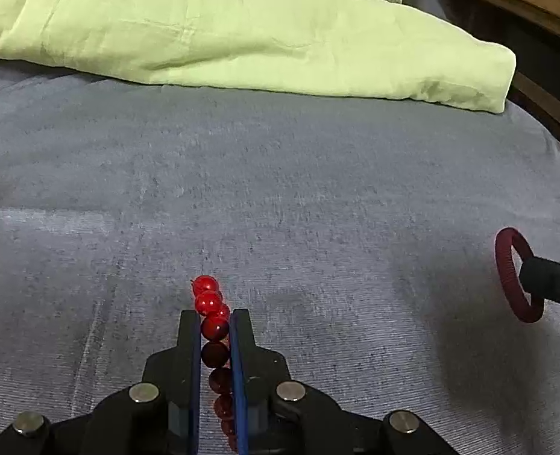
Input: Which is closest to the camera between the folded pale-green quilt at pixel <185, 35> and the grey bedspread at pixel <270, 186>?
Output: the grey bedspread
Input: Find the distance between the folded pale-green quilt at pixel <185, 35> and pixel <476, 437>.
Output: ~15.9 inches
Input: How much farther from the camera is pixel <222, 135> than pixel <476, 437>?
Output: ~6.1 inches
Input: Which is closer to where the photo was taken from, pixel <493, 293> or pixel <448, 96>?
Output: pixel <493, 293>
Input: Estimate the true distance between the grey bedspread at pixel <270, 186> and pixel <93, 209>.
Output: ~4.7 inches
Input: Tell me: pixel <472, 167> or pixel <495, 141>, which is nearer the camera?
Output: pixel <472, 167>
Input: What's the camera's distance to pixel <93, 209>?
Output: ~8.4 inches
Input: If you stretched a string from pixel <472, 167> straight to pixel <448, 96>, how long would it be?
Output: ~6.1 inches
